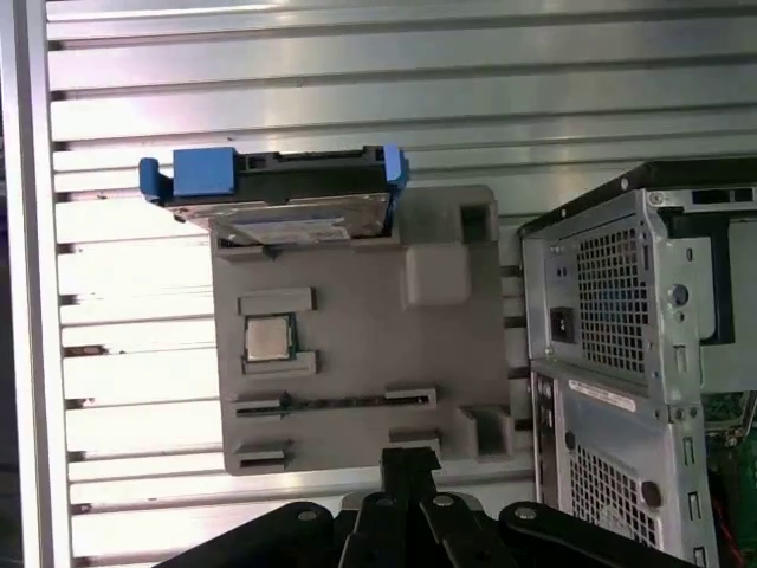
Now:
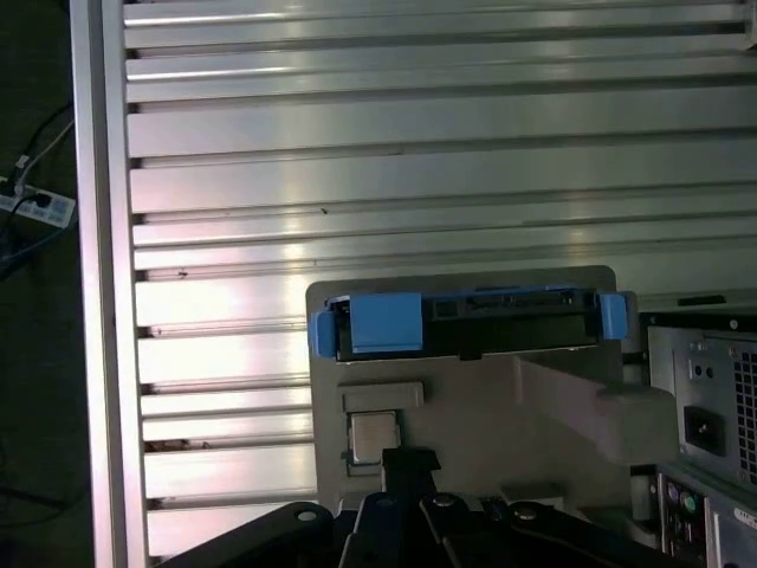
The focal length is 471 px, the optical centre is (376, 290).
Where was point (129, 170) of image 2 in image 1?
[50, 102]
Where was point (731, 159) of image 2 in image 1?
[603, 89]
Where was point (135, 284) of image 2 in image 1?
[56, 205]
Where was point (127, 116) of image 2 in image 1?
[47, 53]
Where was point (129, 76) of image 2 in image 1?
[49, 16]
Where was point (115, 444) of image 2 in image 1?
[37, 350]
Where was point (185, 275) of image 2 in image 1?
[103, 198]
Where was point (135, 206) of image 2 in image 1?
[56, 134]
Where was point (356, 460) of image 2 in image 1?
[250, 358]
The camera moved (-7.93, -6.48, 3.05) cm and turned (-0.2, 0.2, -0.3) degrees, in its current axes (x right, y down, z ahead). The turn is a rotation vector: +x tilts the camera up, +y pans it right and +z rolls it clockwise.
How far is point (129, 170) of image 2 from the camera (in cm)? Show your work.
Match in image 1: (50, 102)
Lens distortion: small
Corrected for the turn = (50, 102) rotated by (0.2, -0.2, 0.3) degrees = (48, 98)
Parallax in x = 48 − 129 = -81 px
Pixels from centre = 48 − 376 = -328 px
Depth = (focal length × move right − pixels from centre × move ahead) ÷ parallax = (471 × (-7.93) − (-328) × 3.05) ÷ (-81) = (-3735.03 − (-1000.4)) ÷ (-81) = -2734.63 ÷ (-81) = 33.8 cm
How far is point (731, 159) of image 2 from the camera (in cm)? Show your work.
Match in image 1: (603, 89)
Lens distortion: small
Corrected for the turn = (603, 89) rotated by (0.2, -0.2, 0.3) degrees = (602, 89)
Parallax in x = 602 − 731 = -129 px
Pixels from centre = 602 − 376 = 226 px
Depth = (focal length × move right − pixels from centre × move ahead) ÷ parallax = (471 × (-7.93) − 226 × 3.05) ÷ (-129) = (-3735.03 − 689.3) ÷ (-129) = -4424.33 ÷ (-129) = 34.3 cm
